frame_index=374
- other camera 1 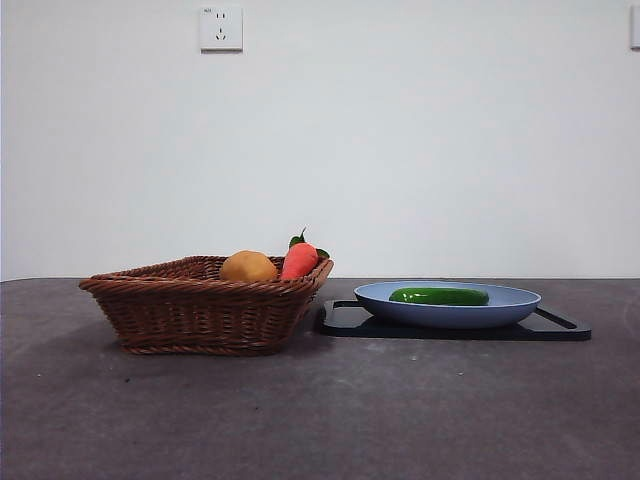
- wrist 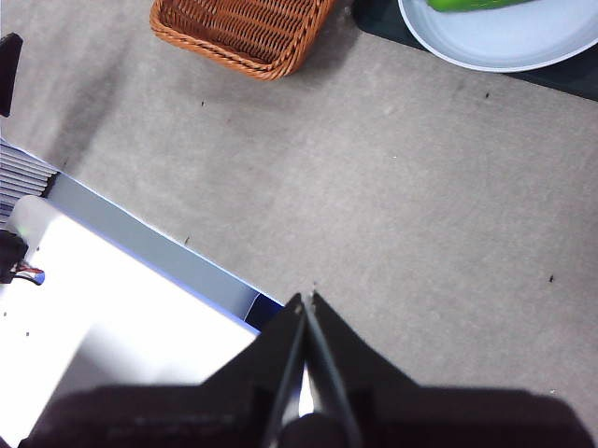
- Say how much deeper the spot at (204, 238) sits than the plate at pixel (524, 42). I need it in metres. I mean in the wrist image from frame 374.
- Roughly 0.084 meters.
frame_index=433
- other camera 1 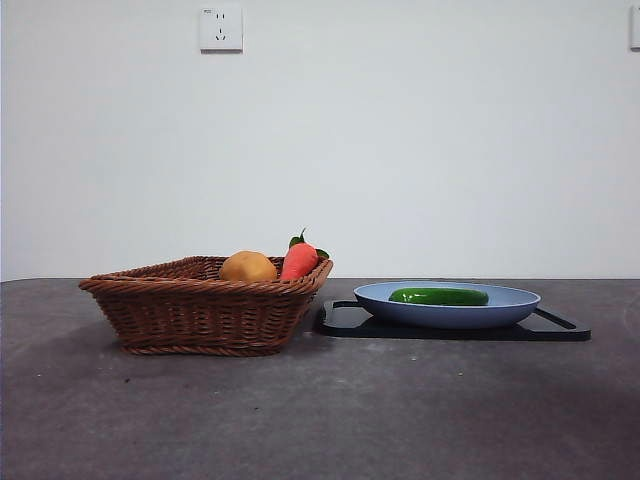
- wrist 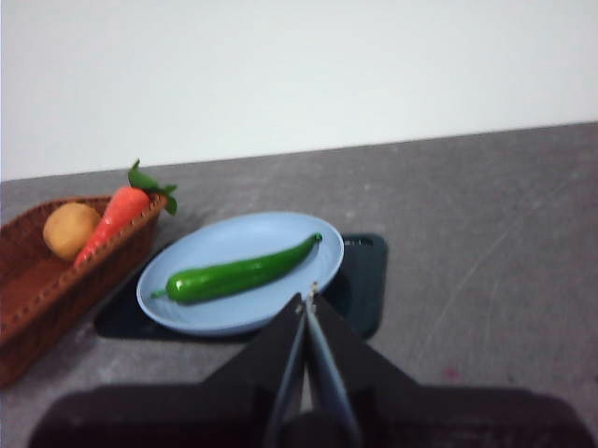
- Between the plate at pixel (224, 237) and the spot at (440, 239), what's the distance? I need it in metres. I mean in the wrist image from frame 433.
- Roughly 0.239 meters.
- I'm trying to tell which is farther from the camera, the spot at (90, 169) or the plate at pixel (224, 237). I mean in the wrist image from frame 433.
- The spot at (90, 169).
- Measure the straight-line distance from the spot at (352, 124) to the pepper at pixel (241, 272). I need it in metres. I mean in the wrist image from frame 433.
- Roughly 0.429 meters.
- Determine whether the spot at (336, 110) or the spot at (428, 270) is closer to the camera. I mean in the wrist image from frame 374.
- The spot at (428, 270).
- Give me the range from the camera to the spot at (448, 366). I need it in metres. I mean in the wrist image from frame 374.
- Roughly 0.347 meters.
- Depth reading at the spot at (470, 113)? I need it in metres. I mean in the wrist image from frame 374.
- Roughly 0.377 meters.
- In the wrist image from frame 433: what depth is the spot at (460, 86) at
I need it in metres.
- Roughly 0.683 meters.
